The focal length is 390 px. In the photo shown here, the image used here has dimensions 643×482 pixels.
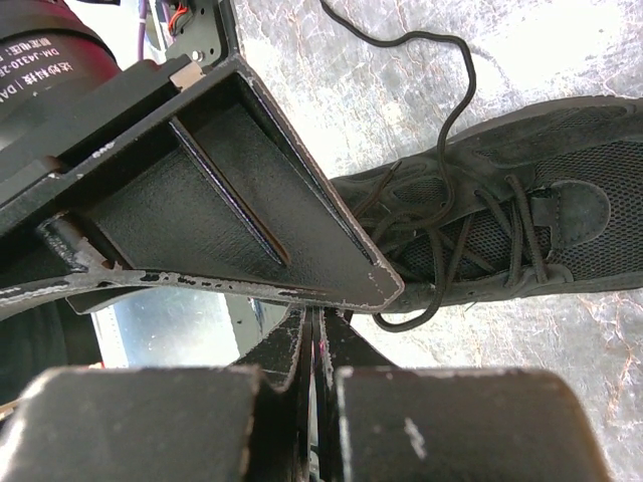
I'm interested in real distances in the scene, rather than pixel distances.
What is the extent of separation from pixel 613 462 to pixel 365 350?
254 millimetres

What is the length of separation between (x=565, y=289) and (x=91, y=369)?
0.204 m

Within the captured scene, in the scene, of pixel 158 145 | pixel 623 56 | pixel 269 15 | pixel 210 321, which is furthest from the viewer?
pixel 210 321

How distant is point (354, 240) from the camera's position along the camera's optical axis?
4.61 inches

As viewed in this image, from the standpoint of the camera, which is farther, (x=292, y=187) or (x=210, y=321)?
(x=210, y=321)

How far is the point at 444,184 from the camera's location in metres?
0.196

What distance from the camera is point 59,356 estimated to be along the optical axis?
86.1 centimetres

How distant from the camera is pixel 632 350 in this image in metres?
0.221

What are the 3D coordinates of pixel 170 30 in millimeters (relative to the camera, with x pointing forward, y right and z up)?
(421, -162, 229)

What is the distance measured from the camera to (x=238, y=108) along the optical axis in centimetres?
11.2

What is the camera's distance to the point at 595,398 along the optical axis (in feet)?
0.782

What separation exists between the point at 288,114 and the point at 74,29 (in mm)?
235

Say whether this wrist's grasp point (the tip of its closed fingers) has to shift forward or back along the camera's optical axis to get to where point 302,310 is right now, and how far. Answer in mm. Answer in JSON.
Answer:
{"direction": "back", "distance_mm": 32}

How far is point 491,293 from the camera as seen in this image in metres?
0.182

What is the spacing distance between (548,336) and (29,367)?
0.982m

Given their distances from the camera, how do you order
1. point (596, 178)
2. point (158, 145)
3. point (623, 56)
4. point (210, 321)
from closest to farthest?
point (158, 145), point (596, 178), point (623, 56), point (210, 321)

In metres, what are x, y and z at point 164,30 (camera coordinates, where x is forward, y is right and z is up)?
(0.447, -0.179, 0.243)

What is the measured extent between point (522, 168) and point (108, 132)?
16.8cm

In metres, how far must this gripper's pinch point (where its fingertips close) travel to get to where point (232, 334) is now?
0.347

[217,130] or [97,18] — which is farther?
[97,18]

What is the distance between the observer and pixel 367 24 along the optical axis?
28.7cm

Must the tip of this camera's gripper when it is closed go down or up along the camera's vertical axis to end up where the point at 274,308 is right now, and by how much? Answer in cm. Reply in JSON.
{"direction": "down", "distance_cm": 5.0}

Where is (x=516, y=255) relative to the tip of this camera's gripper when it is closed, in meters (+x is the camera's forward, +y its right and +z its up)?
(0.021, 0.088, 0.015)

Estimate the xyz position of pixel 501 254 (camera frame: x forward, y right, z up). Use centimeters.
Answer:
(17.9, 8.3, -0.6)

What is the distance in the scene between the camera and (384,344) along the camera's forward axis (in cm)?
33.3

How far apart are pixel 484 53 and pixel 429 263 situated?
147 mm

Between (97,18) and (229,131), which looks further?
(97,18)
